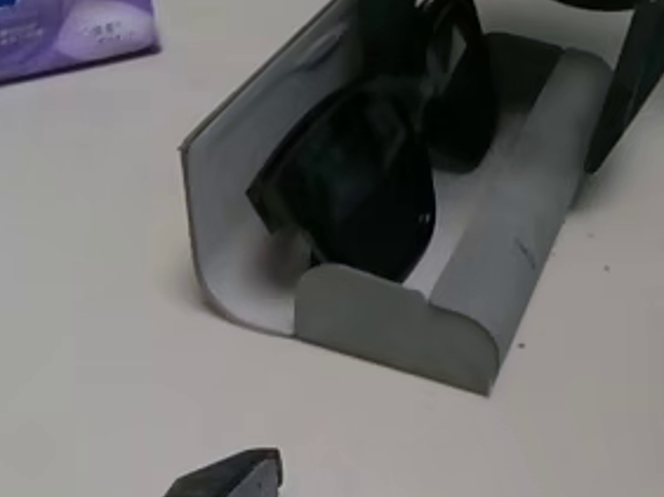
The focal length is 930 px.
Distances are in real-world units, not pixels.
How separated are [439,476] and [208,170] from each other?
9.6 cm

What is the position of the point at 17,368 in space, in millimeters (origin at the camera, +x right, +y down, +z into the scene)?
(-80, 31, 246)

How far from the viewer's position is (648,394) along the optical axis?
0.23 meters

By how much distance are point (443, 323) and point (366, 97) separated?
72mm

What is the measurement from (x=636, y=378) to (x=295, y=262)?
99 mm

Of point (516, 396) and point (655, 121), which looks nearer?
point (516, 396)

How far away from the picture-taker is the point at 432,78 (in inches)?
11.71

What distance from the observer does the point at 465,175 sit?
0.31 metres

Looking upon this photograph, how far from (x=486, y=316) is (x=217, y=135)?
0.08 m

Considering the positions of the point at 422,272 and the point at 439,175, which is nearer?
the point at 422,272

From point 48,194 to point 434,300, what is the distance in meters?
0.14

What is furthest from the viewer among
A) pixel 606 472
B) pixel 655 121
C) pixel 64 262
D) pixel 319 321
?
pixel 655 121

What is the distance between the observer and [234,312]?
0.844 ft

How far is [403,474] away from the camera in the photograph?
21.6 cm

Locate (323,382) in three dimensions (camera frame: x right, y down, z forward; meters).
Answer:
(-0.002, 0.035, 0.241)

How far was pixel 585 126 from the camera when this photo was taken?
0.30 m

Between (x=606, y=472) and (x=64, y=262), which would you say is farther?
(x=64, y=262)

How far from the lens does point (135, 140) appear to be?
33.2 centimetres

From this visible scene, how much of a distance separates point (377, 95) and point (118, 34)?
0.443ft

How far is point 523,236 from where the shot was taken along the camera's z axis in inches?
10.00

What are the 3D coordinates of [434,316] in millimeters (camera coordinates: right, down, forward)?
(26, 17, 229)

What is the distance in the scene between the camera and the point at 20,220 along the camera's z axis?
0.30 m

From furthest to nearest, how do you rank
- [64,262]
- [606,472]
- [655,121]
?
[655,121] > [64,262] > [606,472]
